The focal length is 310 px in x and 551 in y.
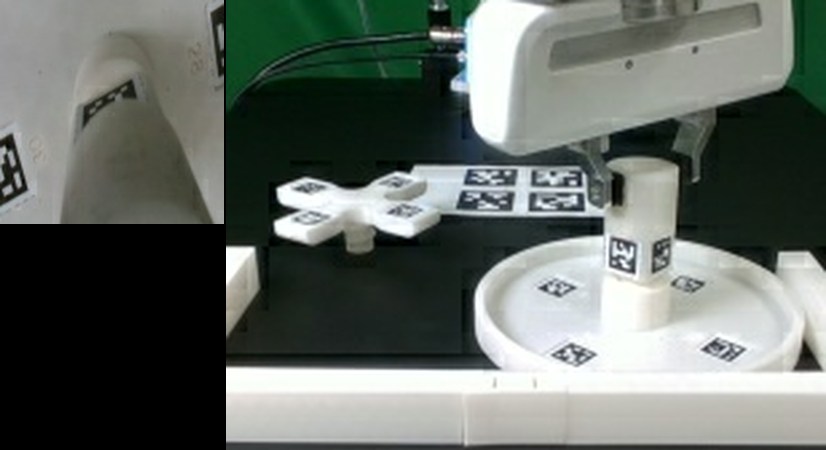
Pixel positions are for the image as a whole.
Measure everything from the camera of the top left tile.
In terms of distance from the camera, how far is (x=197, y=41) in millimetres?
153

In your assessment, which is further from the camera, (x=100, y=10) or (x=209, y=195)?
(x=209, y=195)

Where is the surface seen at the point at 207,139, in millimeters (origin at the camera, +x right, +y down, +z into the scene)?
(51, 8, 163)

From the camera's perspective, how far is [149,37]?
15.1cm

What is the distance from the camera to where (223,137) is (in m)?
0.164

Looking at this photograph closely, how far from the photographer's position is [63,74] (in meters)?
0.153

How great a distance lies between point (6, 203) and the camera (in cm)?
16.5

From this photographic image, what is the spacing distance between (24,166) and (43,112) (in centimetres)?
2.0

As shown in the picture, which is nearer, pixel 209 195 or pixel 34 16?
pixel 34 16

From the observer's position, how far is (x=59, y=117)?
157mm

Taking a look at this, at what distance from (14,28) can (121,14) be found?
0.167 ft

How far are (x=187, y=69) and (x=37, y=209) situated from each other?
90mm

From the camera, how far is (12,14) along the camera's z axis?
0.146 metres

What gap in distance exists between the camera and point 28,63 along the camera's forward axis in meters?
0.151

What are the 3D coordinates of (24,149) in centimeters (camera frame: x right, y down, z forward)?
(-4.5, 1.1, 15.9)

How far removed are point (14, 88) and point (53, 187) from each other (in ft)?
0.117

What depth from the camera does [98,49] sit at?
0.147 metres

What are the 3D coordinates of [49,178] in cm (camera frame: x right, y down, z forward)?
(-3.3, 2.0, 16.3)

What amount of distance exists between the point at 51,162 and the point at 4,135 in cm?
2.4

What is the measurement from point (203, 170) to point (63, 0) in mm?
90
